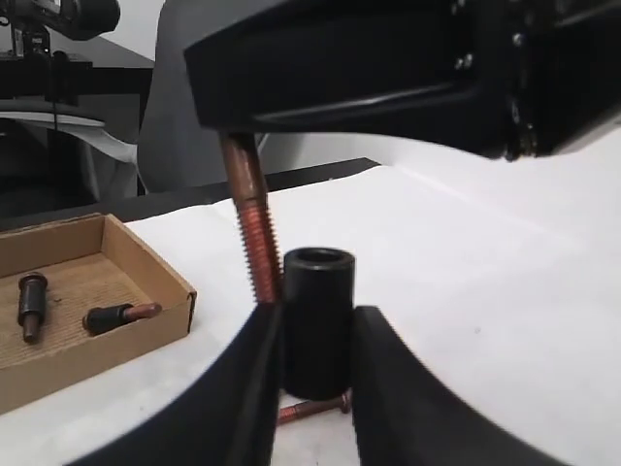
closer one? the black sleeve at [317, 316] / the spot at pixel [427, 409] The spot at pixel [427, 409]
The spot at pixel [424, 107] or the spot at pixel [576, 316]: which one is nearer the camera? The spot at pixel [424, 107]
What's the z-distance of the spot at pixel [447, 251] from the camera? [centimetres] 59.5 cm
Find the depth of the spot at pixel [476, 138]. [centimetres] 10.1 cm
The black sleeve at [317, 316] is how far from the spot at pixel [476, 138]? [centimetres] 5.3 cm
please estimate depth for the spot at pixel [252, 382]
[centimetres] 8.1 cm
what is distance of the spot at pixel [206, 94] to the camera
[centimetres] 11.7 cm
